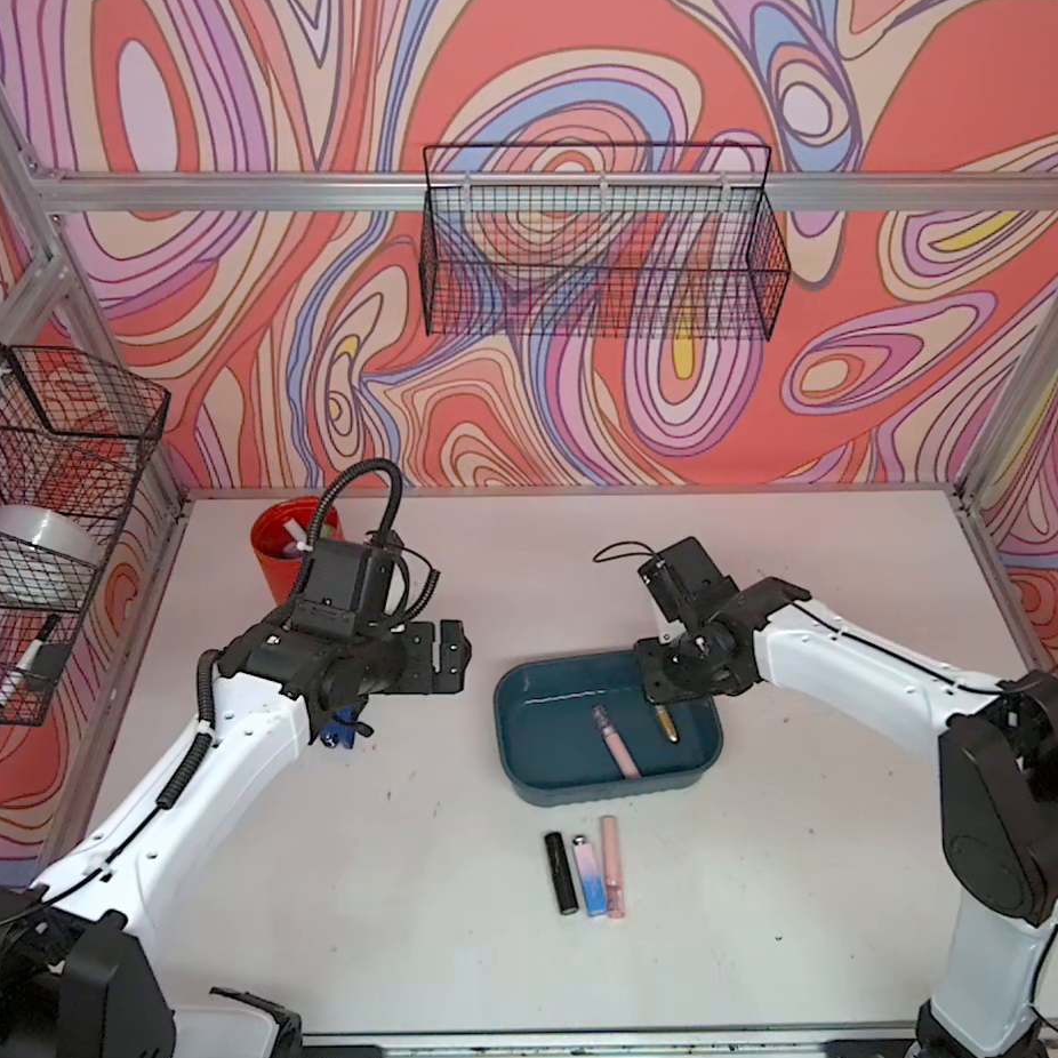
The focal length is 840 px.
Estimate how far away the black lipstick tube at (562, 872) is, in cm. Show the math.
Opposite edges: (551, 829), (572, 915)
Real span: about 8.7 cm
Span in pixels = sqrt((572 - 551)^2 + (915 - 829)^2) = 89 px
Distance = focal length * real span / span in pixels = 840 * 8.7 / 89 = 82.1 cm
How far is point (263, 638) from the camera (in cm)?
58.6
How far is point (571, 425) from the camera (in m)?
1.19
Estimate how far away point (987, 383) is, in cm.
113.5
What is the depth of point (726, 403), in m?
1.16
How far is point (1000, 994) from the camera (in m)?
0.59
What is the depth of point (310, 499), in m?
1.01
